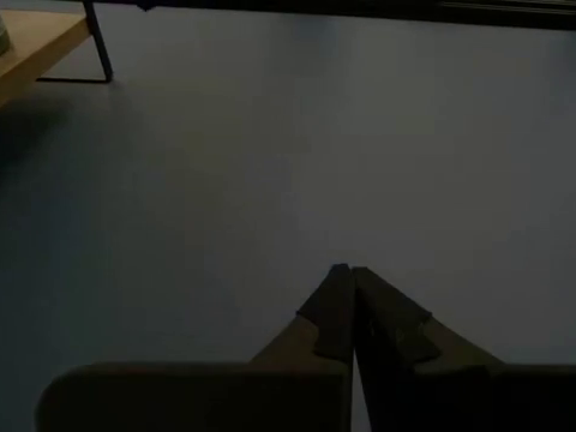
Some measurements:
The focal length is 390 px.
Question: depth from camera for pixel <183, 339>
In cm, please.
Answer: 14.0 cm.

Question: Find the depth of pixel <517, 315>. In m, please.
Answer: 0.145 m.

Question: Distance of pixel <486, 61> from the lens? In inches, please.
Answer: 14.0 in.

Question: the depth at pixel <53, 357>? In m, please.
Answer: 0.135 m.

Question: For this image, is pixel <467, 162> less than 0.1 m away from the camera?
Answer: No.

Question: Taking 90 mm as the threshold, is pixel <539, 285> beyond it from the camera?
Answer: Yes.

